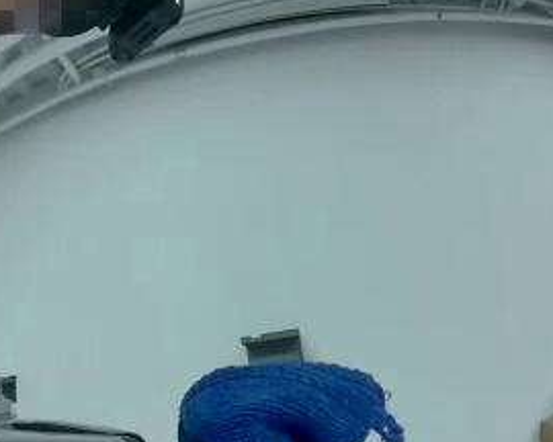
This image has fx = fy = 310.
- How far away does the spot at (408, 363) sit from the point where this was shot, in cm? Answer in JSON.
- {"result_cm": 83.3}
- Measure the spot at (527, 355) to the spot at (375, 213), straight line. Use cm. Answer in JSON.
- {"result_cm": 70.9}
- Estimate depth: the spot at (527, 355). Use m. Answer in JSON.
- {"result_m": 0.800}
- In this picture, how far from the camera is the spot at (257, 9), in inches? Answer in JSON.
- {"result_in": 58.5}
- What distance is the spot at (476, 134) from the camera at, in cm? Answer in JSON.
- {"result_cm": 122.9}
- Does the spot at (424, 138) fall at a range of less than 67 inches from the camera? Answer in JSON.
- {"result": true}
